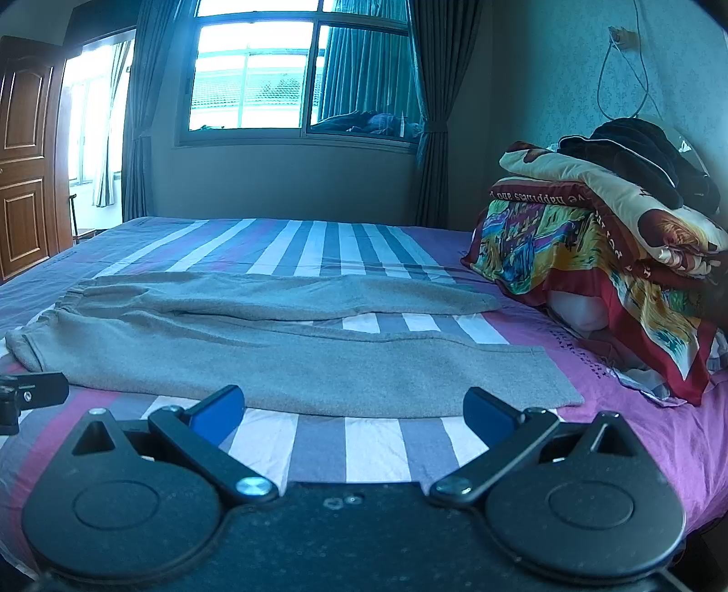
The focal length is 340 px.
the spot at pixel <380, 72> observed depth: 75 inches.
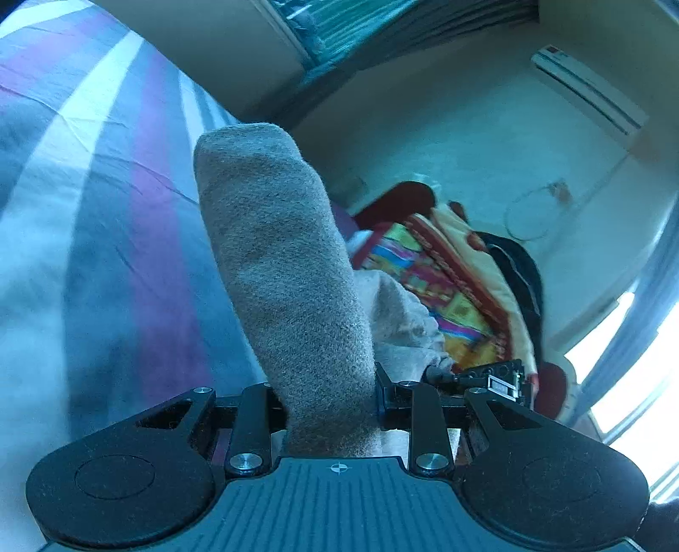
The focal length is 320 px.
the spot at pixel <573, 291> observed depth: 46 inches.
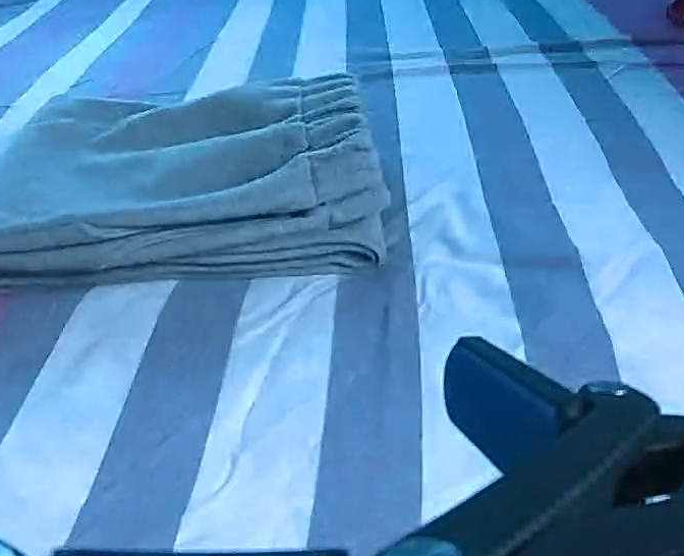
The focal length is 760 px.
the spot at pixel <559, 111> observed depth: 25 inches.
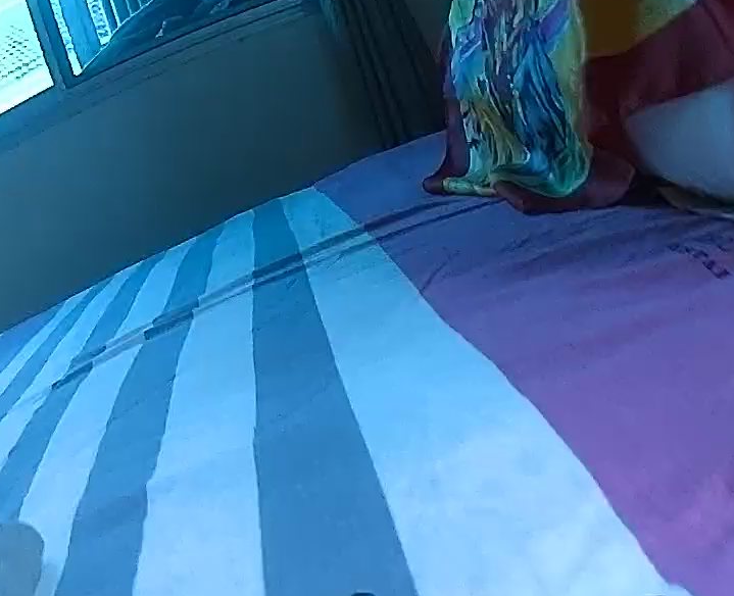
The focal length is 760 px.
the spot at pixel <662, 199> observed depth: 19 inches.
